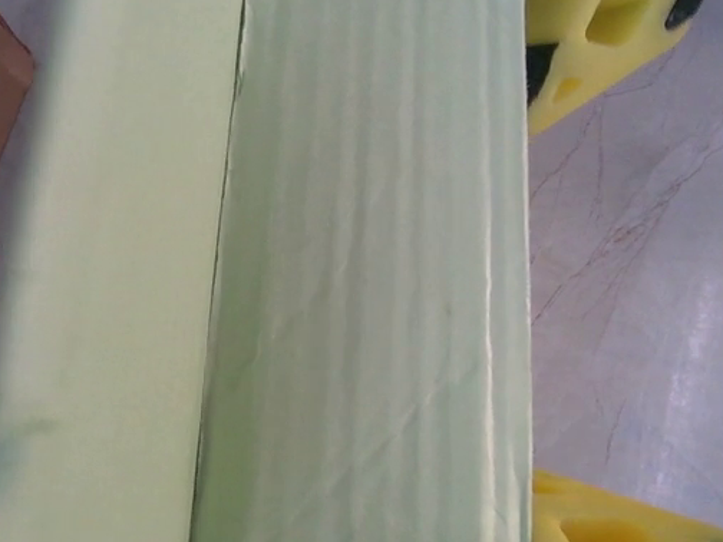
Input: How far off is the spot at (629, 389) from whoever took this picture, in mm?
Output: Around 166 mm
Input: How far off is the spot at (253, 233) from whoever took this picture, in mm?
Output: Around 66 mm
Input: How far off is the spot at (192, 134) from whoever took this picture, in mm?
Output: Around 64 mm
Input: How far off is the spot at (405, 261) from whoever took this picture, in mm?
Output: Around 65 mm
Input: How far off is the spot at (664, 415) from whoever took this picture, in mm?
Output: Around 164 mm
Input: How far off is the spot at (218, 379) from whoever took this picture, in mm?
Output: Around 62 mm
